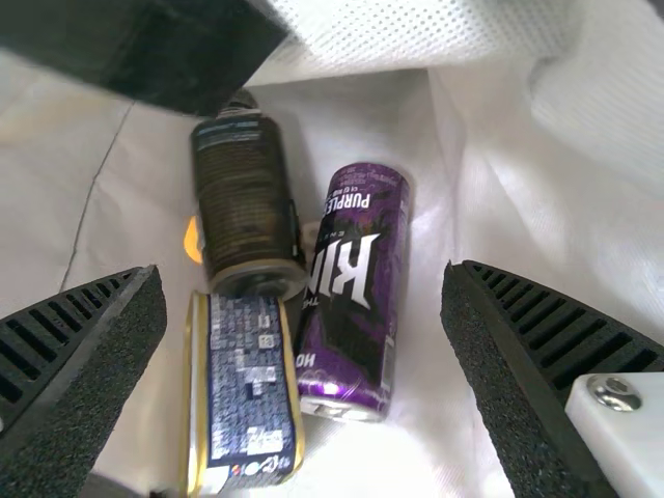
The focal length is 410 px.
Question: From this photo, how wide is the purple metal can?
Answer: 5.0 cm

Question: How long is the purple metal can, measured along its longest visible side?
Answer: 15.1 cm

